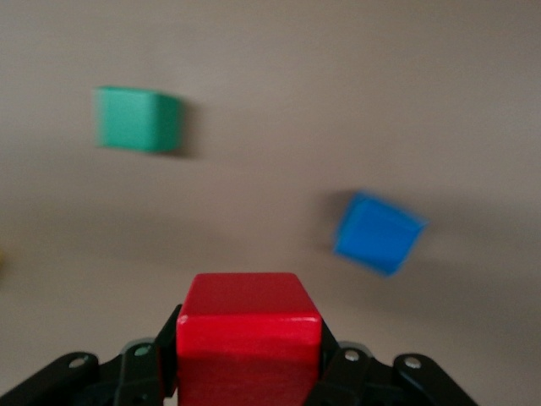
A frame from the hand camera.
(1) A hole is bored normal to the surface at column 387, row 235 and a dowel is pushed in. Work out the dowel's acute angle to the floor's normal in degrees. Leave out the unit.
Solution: 2
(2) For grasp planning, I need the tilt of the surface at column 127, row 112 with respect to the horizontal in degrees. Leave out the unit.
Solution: 3
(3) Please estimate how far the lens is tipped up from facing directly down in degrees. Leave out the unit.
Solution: 16
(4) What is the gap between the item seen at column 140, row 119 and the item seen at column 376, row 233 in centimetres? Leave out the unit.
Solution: 16.4
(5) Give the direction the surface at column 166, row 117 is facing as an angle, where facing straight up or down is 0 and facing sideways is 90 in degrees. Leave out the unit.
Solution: 88
